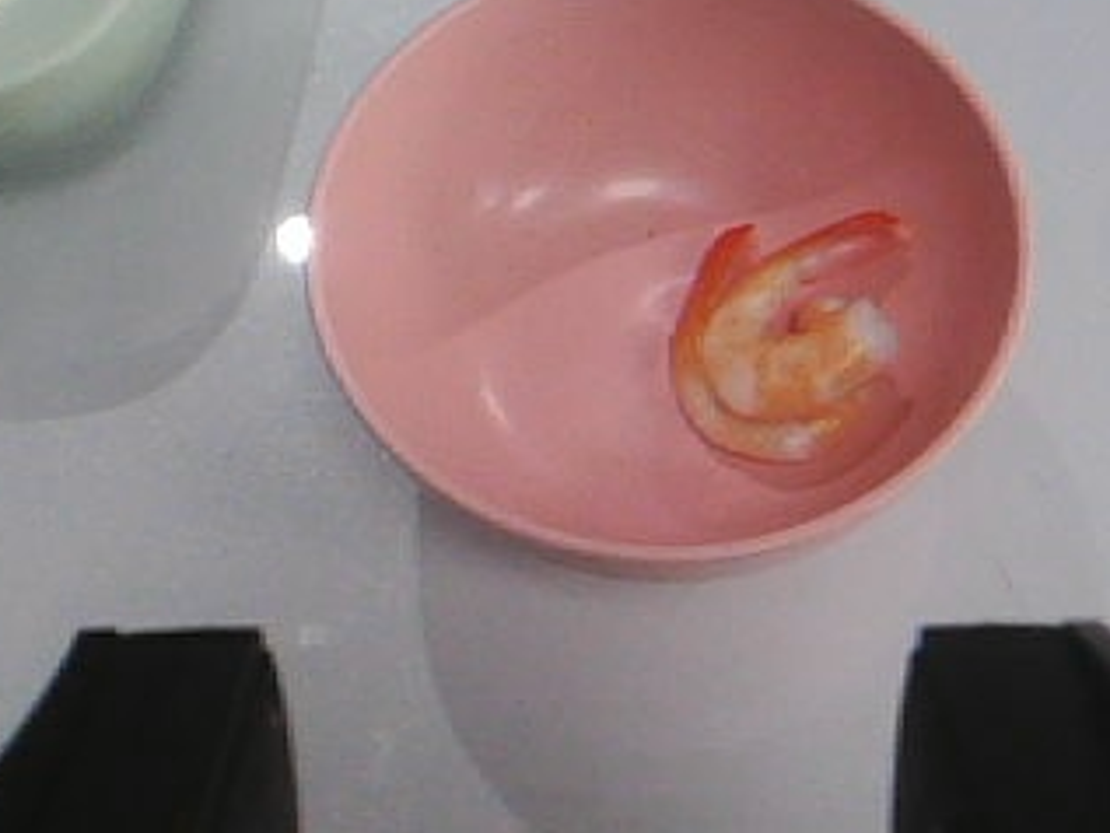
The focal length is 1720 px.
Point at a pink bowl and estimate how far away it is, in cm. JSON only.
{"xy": [530, 187], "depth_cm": 37.2}
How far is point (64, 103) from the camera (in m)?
0.36
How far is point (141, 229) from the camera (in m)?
0.40
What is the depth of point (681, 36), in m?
0.36
